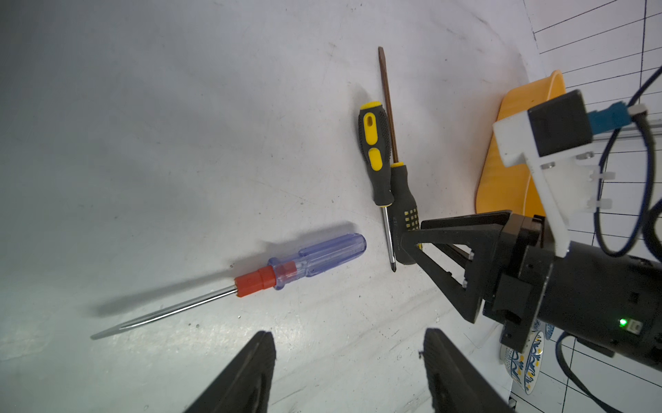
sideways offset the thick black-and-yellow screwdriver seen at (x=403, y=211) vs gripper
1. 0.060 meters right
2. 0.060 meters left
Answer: 1. 0.060 meters right
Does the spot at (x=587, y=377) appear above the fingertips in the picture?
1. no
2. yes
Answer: 1. no
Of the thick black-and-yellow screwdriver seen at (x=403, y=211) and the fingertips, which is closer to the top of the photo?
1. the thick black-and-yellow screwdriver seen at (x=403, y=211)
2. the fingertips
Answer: 1. the thick black-and-yellow screwdriver seen at (x=403, y=211)
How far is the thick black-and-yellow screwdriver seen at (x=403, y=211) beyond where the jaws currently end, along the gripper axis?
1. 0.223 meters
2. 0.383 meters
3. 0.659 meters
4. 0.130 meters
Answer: 4. 0.130 meters
